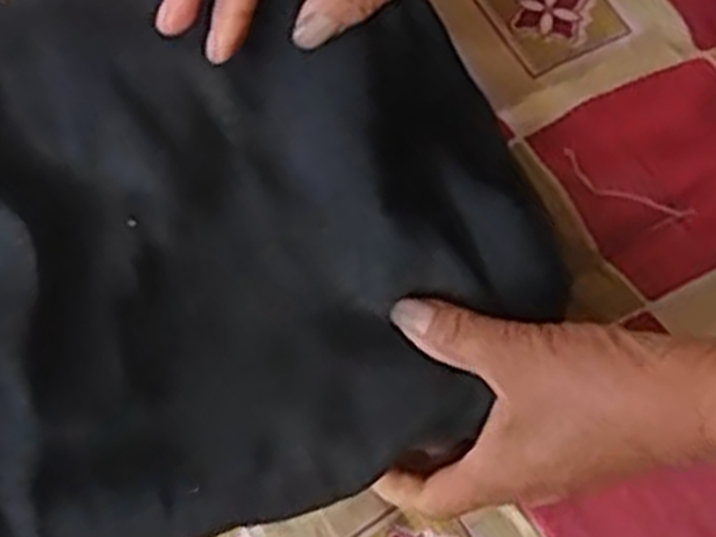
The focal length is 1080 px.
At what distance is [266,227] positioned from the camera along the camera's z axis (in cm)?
45.3

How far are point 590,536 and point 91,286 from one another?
0.763 feet

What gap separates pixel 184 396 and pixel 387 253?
0.098 metres

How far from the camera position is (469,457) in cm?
41.7

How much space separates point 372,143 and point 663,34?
0.620ft

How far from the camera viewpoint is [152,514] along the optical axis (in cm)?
40.5

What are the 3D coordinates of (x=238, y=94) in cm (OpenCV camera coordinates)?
(-5.1, -7.5, 45.4)

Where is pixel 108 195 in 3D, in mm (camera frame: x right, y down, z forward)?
(-104, -31, 441)

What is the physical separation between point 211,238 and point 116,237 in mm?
39

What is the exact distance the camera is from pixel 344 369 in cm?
43.4

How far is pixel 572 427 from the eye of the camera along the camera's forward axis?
0.383 m

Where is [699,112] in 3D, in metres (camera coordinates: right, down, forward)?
(0.163, -0.076, 0.514)

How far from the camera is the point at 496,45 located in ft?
1.708

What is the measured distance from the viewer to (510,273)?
0.430 m

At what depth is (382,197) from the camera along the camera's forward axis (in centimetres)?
43.0

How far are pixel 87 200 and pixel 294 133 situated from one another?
3.54 inches

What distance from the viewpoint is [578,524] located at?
47.0 cm
